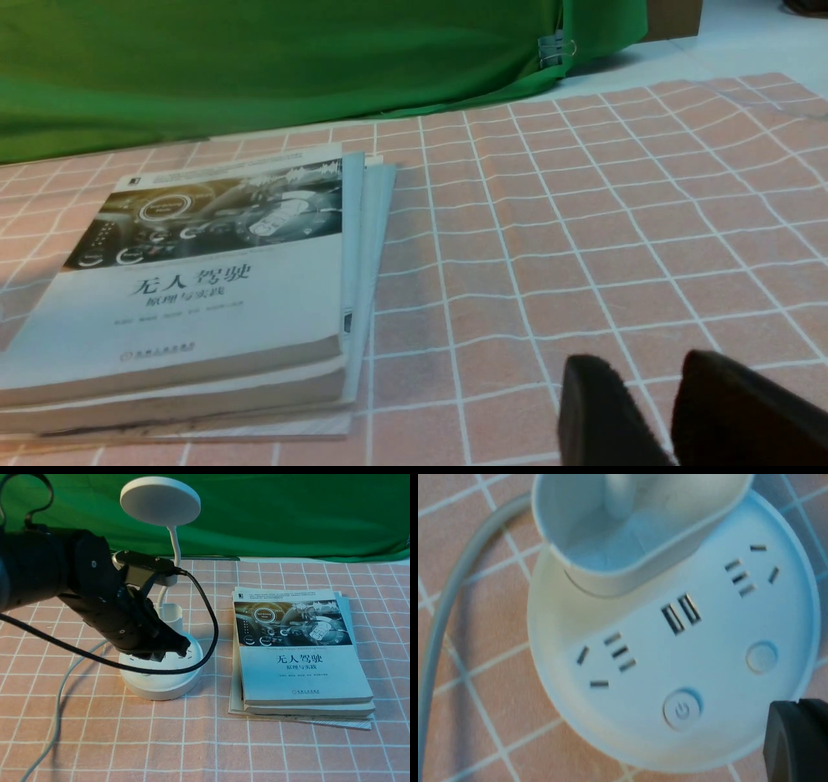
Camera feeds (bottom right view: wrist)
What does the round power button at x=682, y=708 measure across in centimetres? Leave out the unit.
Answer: 1.6
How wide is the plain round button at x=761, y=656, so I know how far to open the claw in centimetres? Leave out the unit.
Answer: 1.4
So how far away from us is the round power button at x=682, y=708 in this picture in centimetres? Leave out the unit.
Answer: 16.3
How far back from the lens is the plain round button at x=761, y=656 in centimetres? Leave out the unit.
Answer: 17.1
